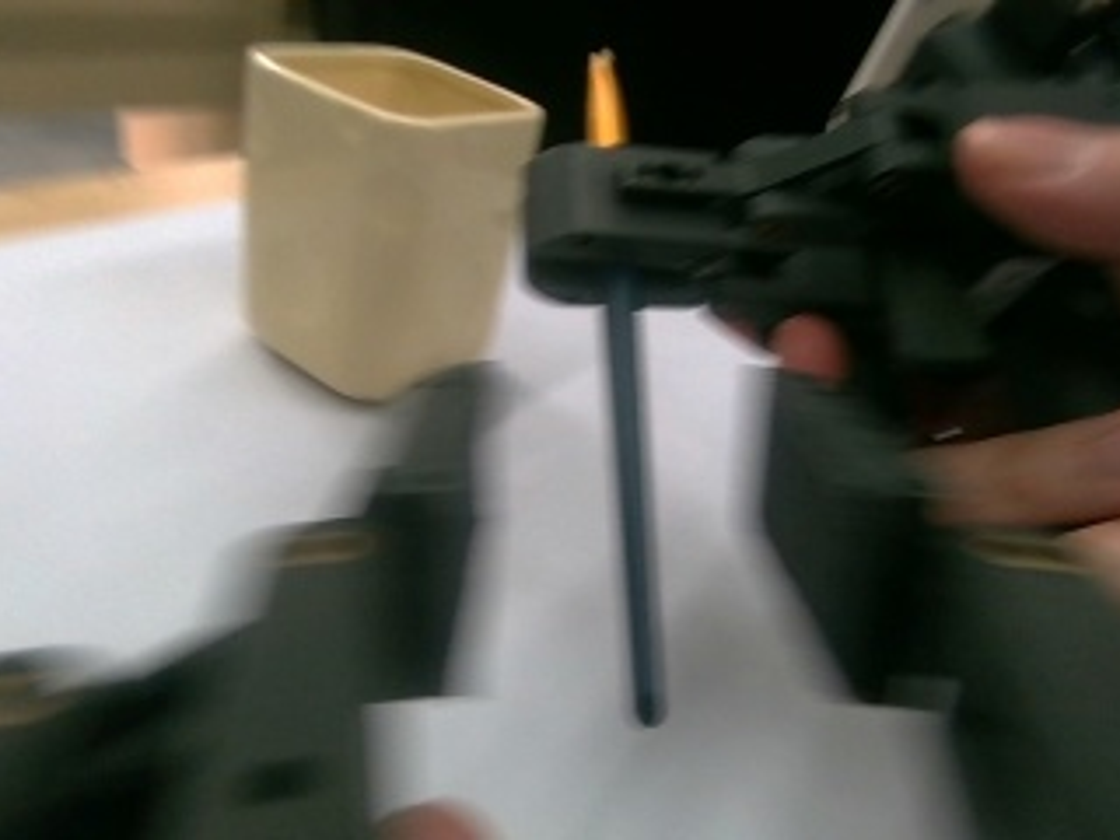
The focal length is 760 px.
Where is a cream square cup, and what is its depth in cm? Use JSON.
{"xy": [390, 145], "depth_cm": 22.7}
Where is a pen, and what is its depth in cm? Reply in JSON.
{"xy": [624, 306], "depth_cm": 15.2}
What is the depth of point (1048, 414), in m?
0.139
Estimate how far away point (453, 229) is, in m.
0.255
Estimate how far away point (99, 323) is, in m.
0.296
